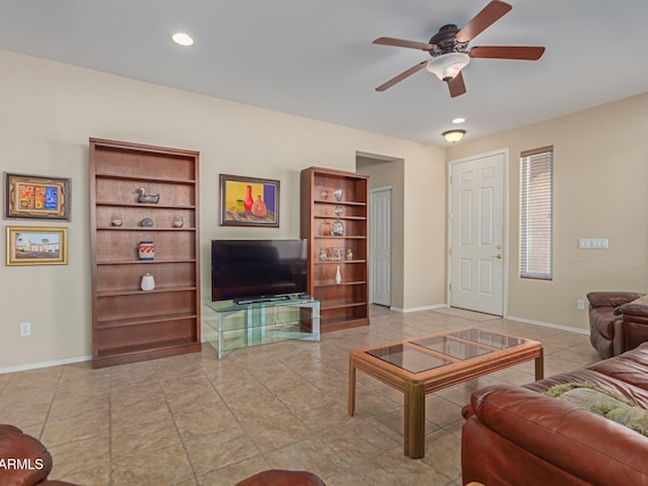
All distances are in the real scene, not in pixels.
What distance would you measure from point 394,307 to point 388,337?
5.78 feet

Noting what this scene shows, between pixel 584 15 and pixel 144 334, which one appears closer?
pixel 584 15

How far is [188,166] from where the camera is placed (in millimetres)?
3907

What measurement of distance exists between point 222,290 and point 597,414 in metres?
3.33

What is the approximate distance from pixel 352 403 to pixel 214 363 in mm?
1620

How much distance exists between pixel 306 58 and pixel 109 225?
2.52 meters

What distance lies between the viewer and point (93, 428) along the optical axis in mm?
2206

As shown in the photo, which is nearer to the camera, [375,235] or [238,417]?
[238,417]

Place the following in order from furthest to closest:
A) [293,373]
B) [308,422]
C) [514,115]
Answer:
[514,115] → [293,373] → [308,422]

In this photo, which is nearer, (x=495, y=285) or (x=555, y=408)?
(x=555, y=408)

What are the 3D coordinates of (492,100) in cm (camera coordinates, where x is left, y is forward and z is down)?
(-200, 408, -169)

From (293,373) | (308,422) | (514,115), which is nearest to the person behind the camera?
(308,422)

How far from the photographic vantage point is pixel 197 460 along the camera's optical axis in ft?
6.20

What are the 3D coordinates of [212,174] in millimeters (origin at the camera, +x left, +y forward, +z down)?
(1308, 4062, -801)

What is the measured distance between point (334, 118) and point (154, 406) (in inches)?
154

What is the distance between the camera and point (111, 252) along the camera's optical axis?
11.5 ft

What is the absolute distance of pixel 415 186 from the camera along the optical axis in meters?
5.89

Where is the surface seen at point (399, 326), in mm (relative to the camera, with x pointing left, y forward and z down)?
(-1056, 4843, 1167)

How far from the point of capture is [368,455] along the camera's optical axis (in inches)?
75.7

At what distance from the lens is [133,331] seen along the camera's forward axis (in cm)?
361

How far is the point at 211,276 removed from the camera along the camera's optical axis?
12.8ft

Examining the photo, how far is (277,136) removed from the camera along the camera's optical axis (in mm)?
4505

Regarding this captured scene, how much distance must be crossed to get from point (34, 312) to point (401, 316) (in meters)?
4.51
